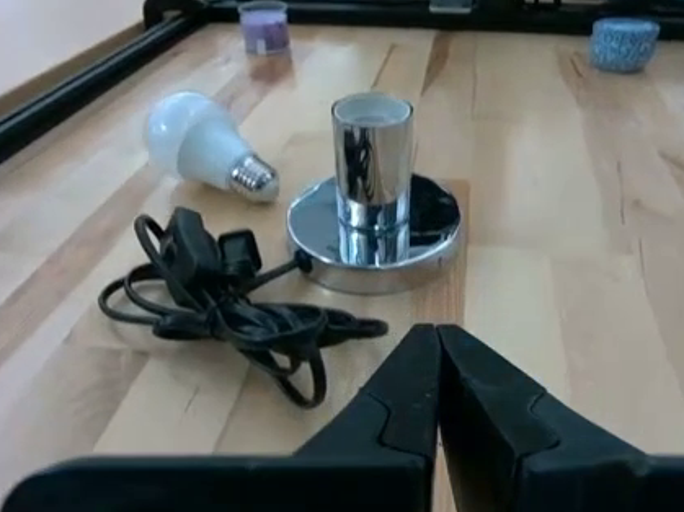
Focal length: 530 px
[INFO] real distance the surface at (123,191) to the surface at (126,369): 157 mm
[INFO] depth reading for the surface at (635,273): 266 mm
[INFO] the surface at (598,302) camera depth: 250 mm
[INFO] depth diff the surface at (123,191) - the surface at (126,369): 118 mm
[INFO] the surface at (41,426) camera range: 219 mm
[INFO] the surface at (604,349) vs the surface at (100,476) closest: the surface at (100,476)
